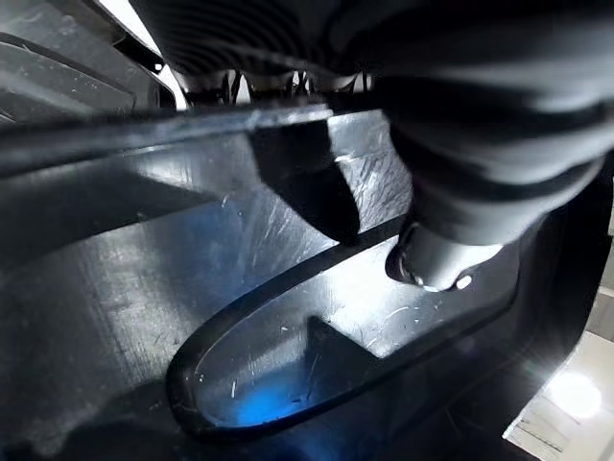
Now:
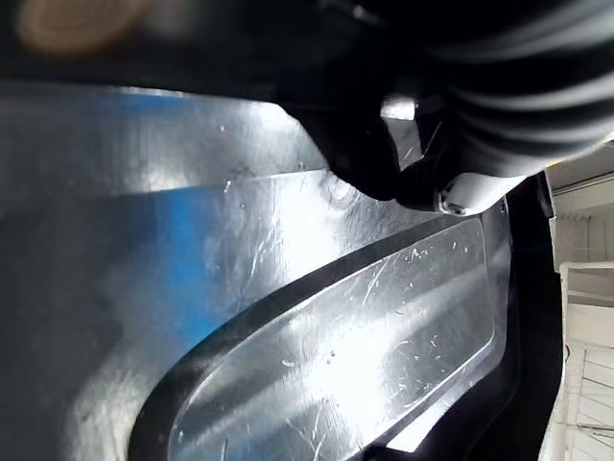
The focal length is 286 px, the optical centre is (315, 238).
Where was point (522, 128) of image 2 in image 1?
on the gripper
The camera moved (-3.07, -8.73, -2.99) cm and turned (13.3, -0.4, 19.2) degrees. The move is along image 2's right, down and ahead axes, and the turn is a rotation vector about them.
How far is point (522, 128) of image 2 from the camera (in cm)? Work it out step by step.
In image 1: it moves with the camera, so can't triangulate
Depth by eye ≈ 7.5 cm
